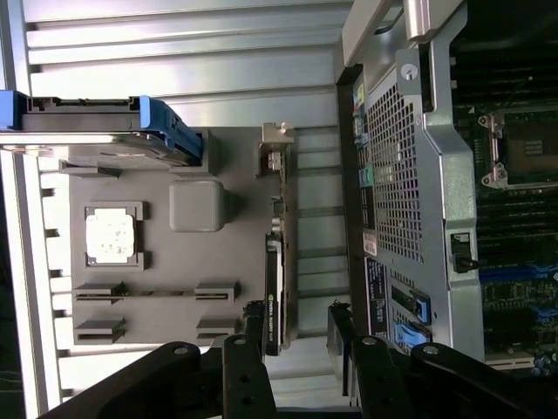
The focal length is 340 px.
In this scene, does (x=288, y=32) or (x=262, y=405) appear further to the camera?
(x=288, y=32)

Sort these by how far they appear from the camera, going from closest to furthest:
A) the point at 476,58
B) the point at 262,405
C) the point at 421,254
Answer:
1. the point at 262,405
2. the point at 421,254
3. the point at 476,58

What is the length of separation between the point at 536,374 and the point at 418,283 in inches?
8.76

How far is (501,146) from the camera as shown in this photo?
1.032 feet

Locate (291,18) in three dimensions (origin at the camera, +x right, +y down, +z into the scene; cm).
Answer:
(1.3, -18.9, 33.0)

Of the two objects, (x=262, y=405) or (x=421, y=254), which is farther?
(x=421, y=254)

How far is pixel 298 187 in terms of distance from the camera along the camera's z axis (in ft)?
1.10

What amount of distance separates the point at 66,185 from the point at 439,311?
13.39 inches

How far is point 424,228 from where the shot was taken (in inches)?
7.51

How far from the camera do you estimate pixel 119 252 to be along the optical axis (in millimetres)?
315

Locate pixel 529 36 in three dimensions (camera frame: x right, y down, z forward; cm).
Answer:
(21.8, -15.4, 29.5)

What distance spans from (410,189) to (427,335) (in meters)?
0.08

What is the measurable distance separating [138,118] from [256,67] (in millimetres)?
186

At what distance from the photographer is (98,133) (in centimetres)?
18.0

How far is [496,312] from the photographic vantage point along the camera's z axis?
322mm

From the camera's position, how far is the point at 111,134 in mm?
180

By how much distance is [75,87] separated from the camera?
0.33 m

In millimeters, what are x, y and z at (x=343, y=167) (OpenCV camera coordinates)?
(60, -43, 319)

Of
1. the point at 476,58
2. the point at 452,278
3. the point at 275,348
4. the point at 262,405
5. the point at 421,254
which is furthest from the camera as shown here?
the point at 476,58

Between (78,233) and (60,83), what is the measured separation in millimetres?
148

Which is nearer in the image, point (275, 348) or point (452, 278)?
point (452, 278)

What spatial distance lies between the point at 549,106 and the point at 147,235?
39.6 cm

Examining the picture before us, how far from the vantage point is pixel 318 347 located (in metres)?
0.34
